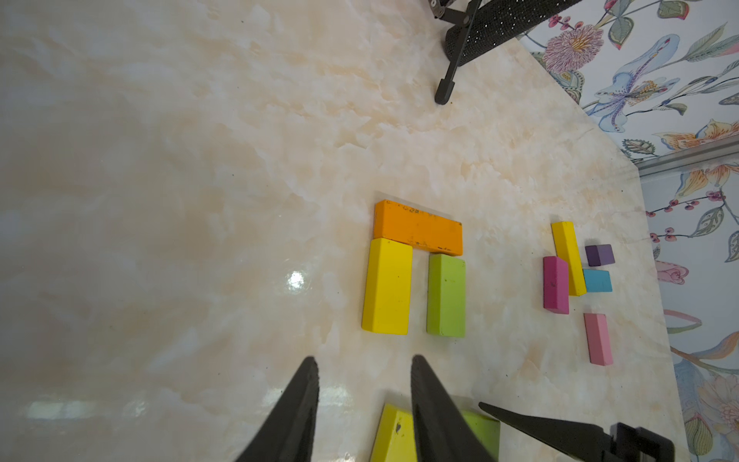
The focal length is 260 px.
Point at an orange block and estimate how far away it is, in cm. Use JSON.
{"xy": [418, 226], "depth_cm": 20.6}
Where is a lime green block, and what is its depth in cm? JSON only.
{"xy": [446, 296], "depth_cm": 20.7}
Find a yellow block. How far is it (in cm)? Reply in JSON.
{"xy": [387, 285], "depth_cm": 18.0}
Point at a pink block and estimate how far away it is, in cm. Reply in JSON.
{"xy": [597, 339], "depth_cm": 34.0}
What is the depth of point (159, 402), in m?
0.121
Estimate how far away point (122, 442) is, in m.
0.113
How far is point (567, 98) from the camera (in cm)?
46.8
